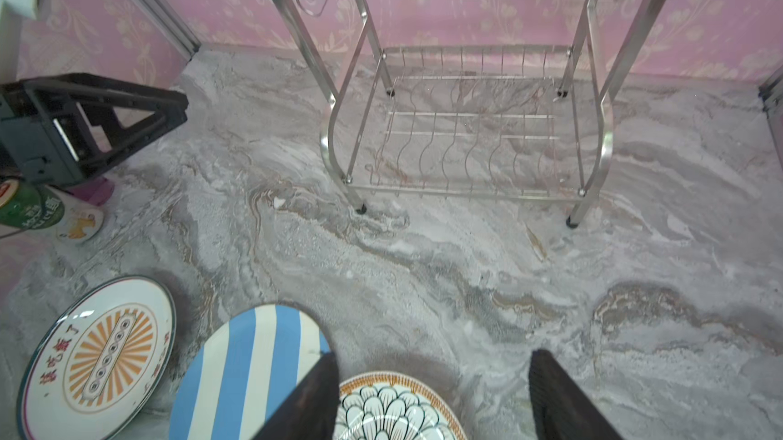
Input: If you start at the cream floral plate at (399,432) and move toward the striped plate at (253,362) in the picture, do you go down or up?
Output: up
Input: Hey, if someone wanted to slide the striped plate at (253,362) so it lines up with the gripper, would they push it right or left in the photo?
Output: right
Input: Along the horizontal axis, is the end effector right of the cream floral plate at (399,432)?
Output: yes
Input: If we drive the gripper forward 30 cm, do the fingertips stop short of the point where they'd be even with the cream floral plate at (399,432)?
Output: no
